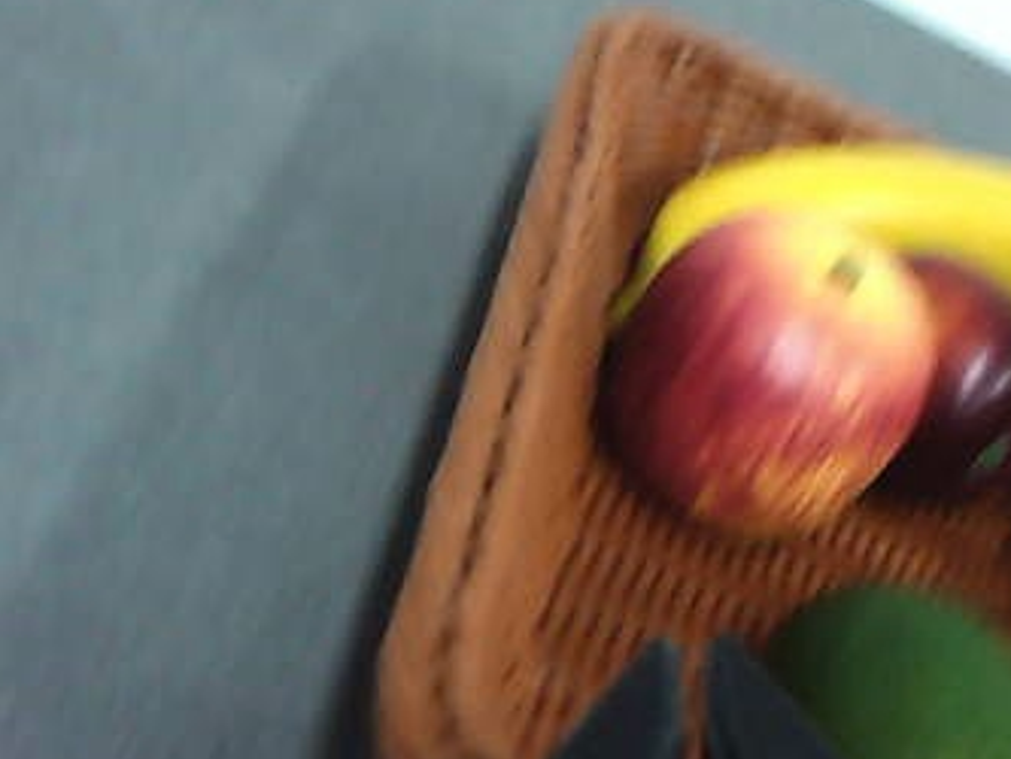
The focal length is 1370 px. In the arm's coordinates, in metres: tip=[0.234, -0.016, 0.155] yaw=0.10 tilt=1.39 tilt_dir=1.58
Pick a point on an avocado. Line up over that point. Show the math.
Avocado: at (933, 736)
Going straight down, the gripper lands: below the image
Offset right in the image ≈ 0.078 m
Offset up in the image ≈ 0.079 m
Image right, in the arm's axes = (cos(yaw), sin(yaw)) = (cos(0.10), sin(0.10)) = (0.995, 0.100)
Image up, in the arm's axes = (-sin(yaw), cos(yaw)) = (-0.100, 0.995)
Move = offset right · image right + offset up · image up = 0.078 · (0.995, 0.100) + 0.079 · (-0.100, 0.995) = (0.070, 0.086) m
Target = tip + move = (0.234, -0.016) + (0.070, 0.086) = (0.304, 0.070) m
Length of the move = √(0.070² + 0.086²) = 0.111 m
Lined up to begin with (within 0.02 m)? 0.111 ≥ 0.02, so no
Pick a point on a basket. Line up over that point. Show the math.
Basket: at (505, 496)
Going straight down, the gripper lands: below the image
Offset right in the image ≈ -0.006 m
Offset up in the image ≈ 0.093 m
Image right, in the arm's axes = (cos(yaw), sin(yaw)) = (cos(0.10), sin(0.10)) = (0.995, 0.100)
Image up, in the arm's axes = (-sin(yaw), cos(yaw)) = (-0.100, 0.995)
Move = offset right · image right + offset up · image up = -0.006 · (0.995, 0.100) + 0.093 · (-0.100, 0.995) = (-0.015, 0.092) m
Target = tip + move = (0.234, -0.016) + (-0.015, 0.092) = (0.219, 0.076) m
Length of the move = √((-0.015)² + 0.092²) = 0.093 m
Lined up to begin with (within 0.02 m)? 0.093 ≥ 0.02, so no
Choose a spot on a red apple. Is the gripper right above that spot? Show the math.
Red apple: at (760, 368)
Going straight down, the gripper lands: below the image
Offset right in the image ≈ 0.043 m
Offset up in the image ≈ 0.158 m
Image right, in the arm's axes = (cos(yaw), sin(yaw)) = (cos(0.10), sin(0.10)) = (0.995, 0.100)
Image up, in the arm's axes = (-sin(yaw), cos(yaw)) = (-0.100, 0.995)
Move = offset right · image right + offset up · image up = 0.043 · (0.995, 0.100) + 0.158 · (-0.100, 0.995) = (0.027, 0.162) m
Target = tip + move = (0.234, -0.016) + (0.027, 0.162) = (0.261, 0.146) m
Length of the move = √(0.027² + 0.162²) = 0.164 m
Lined up (within 0.02 m)? 0.164 ≥ 0.02, so no
